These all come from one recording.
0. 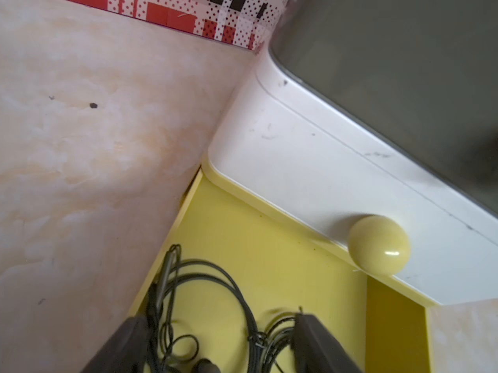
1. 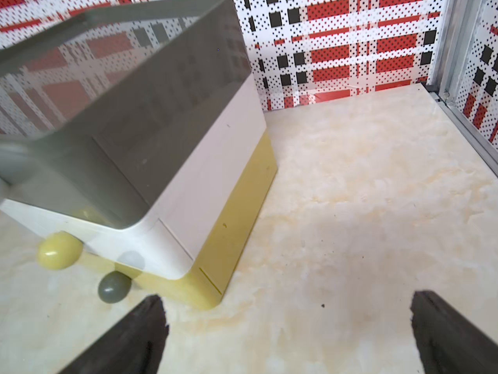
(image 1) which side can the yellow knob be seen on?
Left
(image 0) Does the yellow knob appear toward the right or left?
Right
